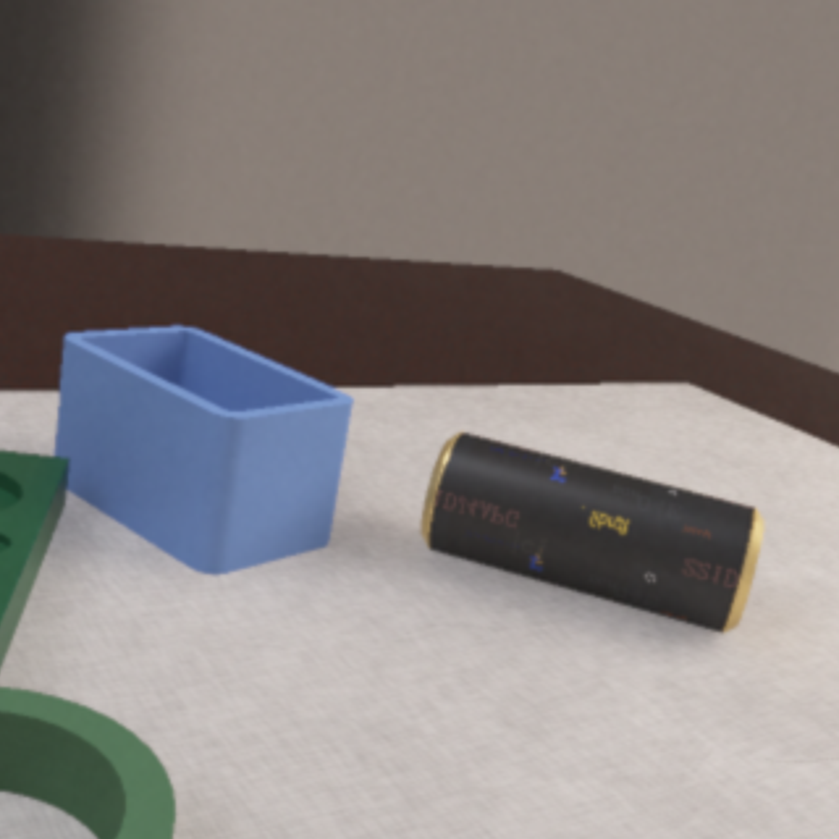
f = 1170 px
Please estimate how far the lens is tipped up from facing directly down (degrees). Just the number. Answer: 73
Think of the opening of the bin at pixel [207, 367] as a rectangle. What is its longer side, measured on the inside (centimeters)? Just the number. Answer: 10.1
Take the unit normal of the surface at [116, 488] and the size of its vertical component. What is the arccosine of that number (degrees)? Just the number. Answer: 90
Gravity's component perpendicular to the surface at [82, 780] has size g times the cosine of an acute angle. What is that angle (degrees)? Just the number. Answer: 90
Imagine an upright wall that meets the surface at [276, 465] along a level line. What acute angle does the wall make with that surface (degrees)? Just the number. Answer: 0
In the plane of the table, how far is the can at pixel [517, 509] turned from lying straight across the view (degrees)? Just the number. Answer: 16
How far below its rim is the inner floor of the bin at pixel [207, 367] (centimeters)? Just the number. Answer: 5.8
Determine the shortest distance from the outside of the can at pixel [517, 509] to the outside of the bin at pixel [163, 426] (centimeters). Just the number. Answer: 3.6
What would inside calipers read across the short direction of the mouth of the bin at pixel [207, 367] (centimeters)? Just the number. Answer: 5.9
